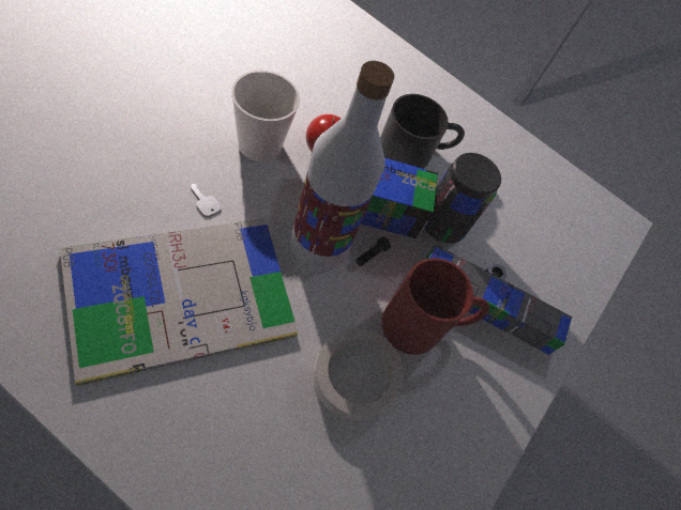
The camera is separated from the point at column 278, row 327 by 26.6 in.
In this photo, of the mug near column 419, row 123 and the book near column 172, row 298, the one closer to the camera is the book.
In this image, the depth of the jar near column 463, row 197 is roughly 27.6 in.
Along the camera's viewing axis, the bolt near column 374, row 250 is 29.4 in out.
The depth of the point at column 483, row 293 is 28.3 in.
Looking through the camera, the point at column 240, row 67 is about 34.4 in away.
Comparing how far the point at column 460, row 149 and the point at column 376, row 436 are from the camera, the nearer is the point at column 376, row 436.
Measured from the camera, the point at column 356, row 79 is 36.0 in away.
